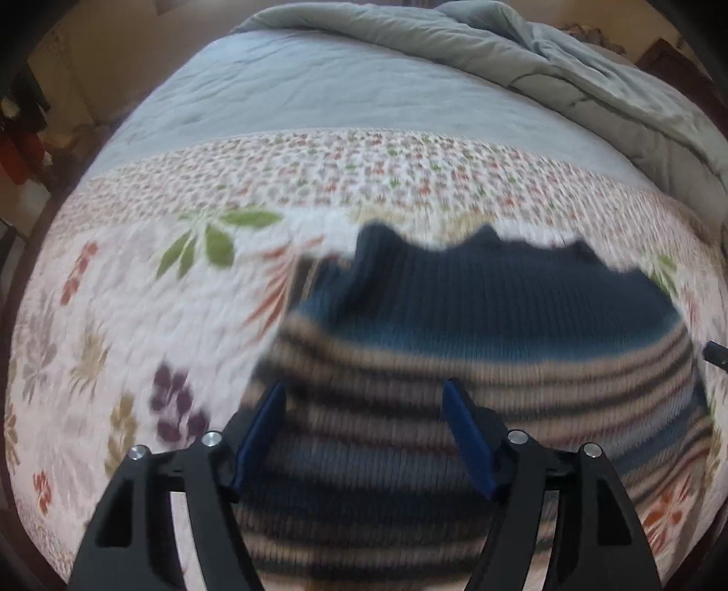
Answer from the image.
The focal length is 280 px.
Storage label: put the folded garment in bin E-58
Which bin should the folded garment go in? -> Bin E-58
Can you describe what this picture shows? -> A gripper with two dark jaws reaches over a striped knit garment laid on a bed with a leaf-patterned quilt.
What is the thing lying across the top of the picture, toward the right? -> A bunched-up grey-green blanket
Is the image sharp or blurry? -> It is somewhat blurry, with visible motion blur on the fabric in the middle.
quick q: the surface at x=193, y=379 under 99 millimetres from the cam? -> no
